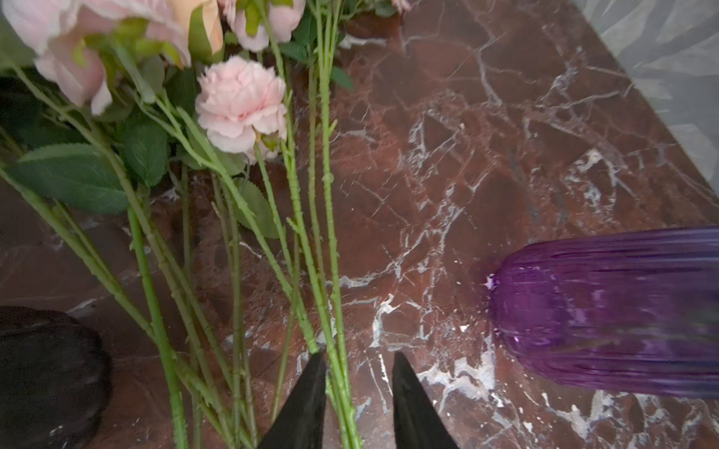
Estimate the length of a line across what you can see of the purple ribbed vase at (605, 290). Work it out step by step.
True size ≈ 9.4 cm
Edge pixels: (605, 236), (605, 389)
Apparent size = 389 − 236 = 153 px
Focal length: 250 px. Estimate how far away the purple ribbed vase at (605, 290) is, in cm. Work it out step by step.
Distance from the camera = focal length × true size / apparent size = 250 × 9.4 / 153 = 15.4 cm
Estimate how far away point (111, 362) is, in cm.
16.2
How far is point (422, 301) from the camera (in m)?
0.221
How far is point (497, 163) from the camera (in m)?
0.286
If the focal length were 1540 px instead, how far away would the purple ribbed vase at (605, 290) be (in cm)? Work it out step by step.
Distance from the camera = focal length × true size / apparent size = 1540 × 9.4 / 153 = 94.6 cm
